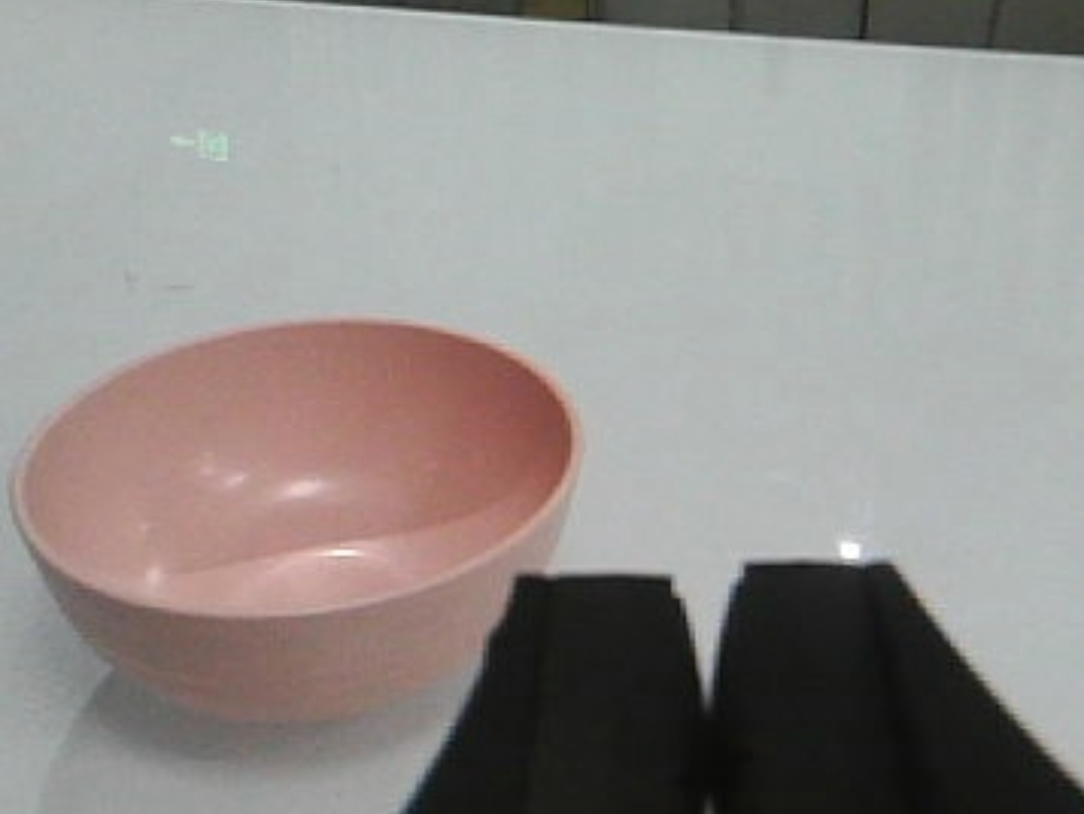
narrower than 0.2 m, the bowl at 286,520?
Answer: Yes.
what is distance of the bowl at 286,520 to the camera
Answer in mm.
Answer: 415 mm.
